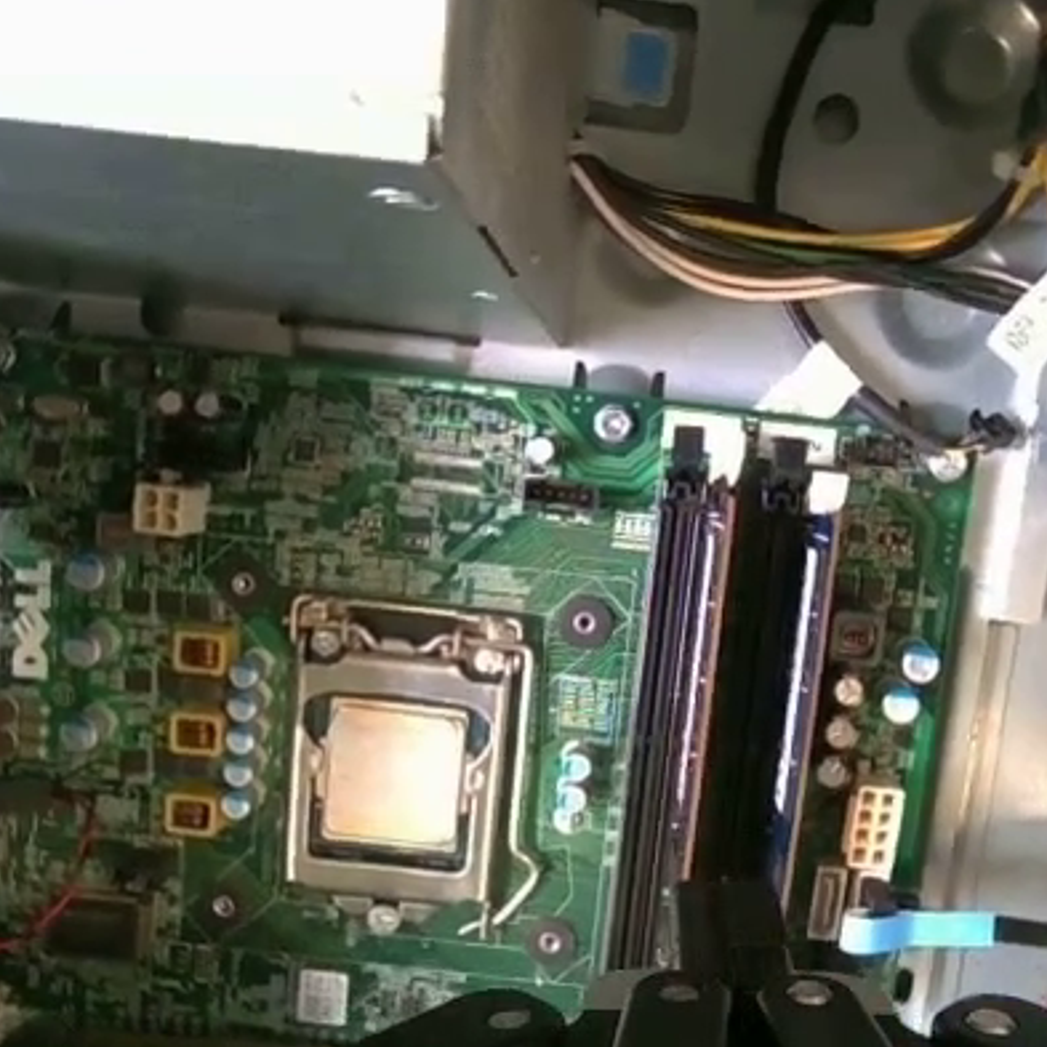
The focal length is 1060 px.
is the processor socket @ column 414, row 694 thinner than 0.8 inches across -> No.
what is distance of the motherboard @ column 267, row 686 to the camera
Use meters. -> 0.230 meters.
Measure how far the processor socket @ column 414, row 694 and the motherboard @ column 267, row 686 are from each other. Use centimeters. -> 3.3 centimeters.
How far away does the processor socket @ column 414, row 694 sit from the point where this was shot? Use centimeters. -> 22.7 centimeters.
